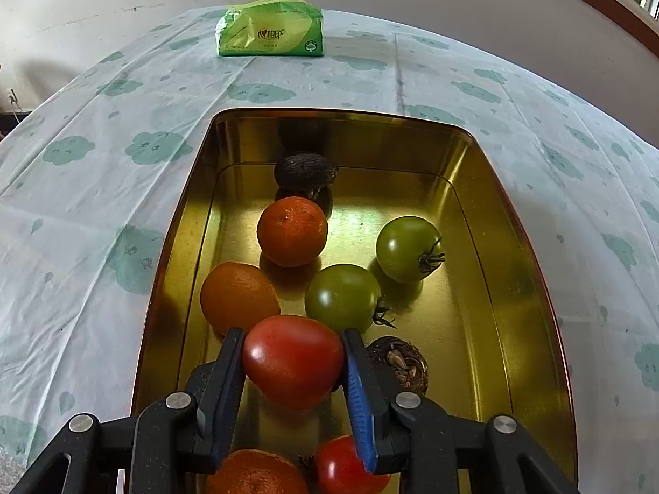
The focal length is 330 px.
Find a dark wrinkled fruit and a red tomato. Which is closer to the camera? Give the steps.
Dark wrinkled fruit: pixel (393, 352), depth ≈ 13.9 cm
Red tomato: pixel (291, 354), depth ≈ 9.7 cm
Comparison: 9.7 < 13.9
Closer: red tomato
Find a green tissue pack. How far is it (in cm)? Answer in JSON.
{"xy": [276, 25], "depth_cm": 33.6}
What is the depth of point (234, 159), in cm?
22.3
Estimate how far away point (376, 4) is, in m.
0.640
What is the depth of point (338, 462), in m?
0.107
